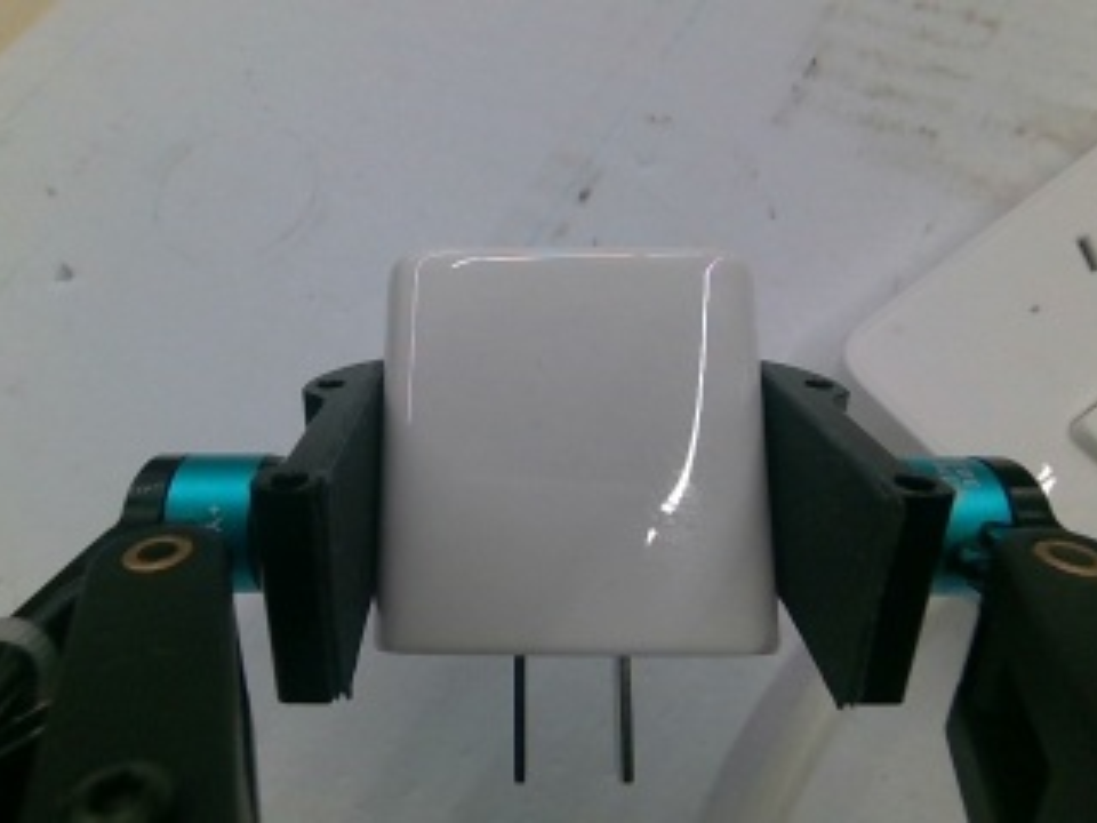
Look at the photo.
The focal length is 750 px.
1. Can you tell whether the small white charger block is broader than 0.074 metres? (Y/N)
N
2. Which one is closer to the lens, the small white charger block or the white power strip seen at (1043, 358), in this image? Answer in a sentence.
Out of the small white charger block and the white power strip seen at (1043, 358), closest to the camera is the small white charger block.
